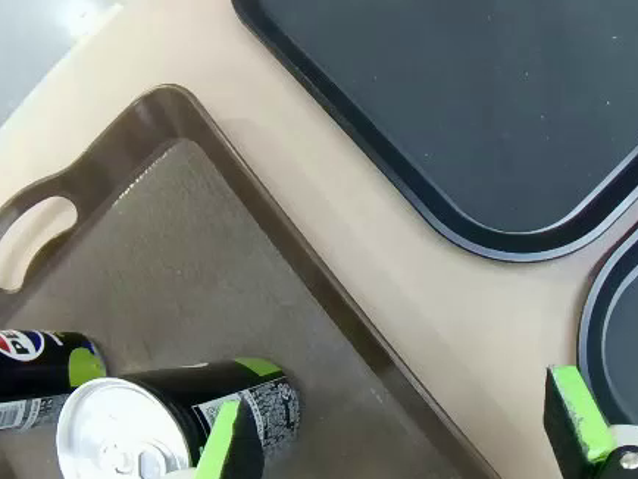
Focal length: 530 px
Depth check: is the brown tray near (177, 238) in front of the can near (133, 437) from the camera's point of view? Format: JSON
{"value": false}
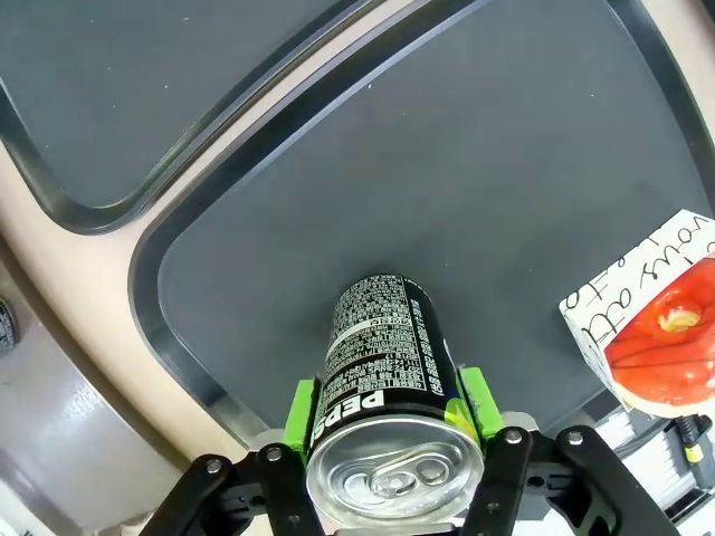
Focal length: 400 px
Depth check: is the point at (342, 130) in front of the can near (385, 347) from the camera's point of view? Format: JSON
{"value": false}
